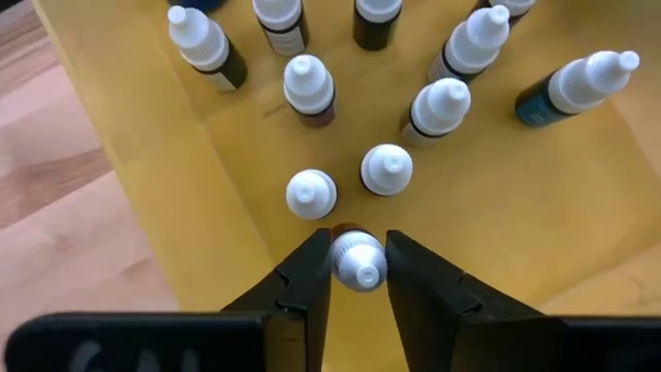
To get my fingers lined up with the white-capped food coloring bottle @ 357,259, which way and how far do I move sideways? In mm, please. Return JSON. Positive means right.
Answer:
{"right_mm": -3}
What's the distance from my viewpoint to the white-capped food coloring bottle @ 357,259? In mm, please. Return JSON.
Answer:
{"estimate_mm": 97}
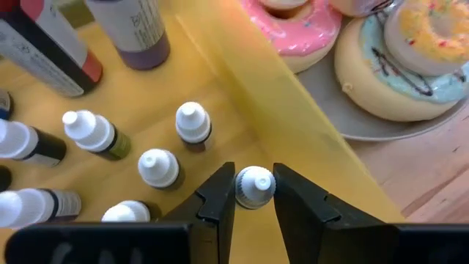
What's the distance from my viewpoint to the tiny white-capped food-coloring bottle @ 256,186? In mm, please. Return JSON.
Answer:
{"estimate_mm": 89}
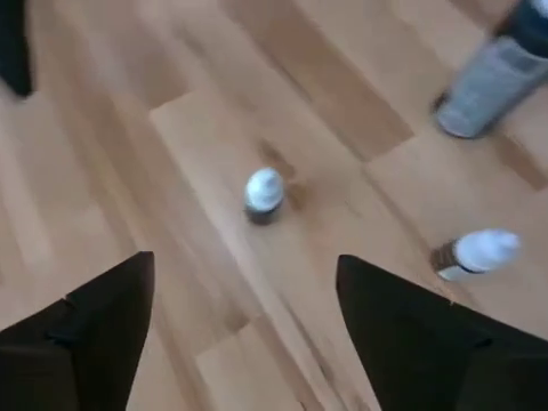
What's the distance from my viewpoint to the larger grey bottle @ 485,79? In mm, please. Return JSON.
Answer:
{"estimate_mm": 181}
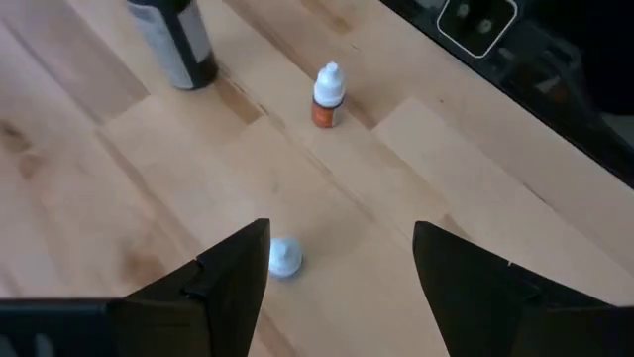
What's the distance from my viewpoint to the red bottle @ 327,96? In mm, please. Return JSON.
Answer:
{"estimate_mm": 179}
